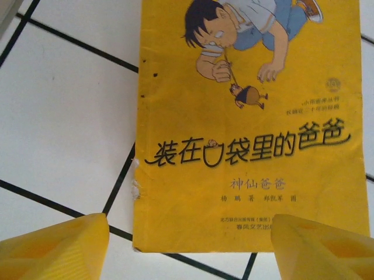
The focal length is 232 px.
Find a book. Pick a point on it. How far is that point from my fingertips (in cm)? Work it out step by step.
Where the fingertips would meet: at (189, 225), depth ~ 9.4 cm
Book: at (245, 128), depth ~ 14.1 cm
Forward = object depth - fingertip depth = 14.1 - 9.4 = 4.7 cm
Right of the fingertips ~ 3.5 cm
Down from the fingertips ~ -4.2 cm
Distance = sqrt(forward**2 + right**2 + down**2) = sqrt(4.7**2 + 3.5**2 + (-4.2)**2) = 7.2 cm
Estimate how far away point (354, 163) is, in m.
0.141
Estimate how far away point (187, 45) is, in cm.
14.5
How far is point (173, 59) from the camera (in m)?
0.144
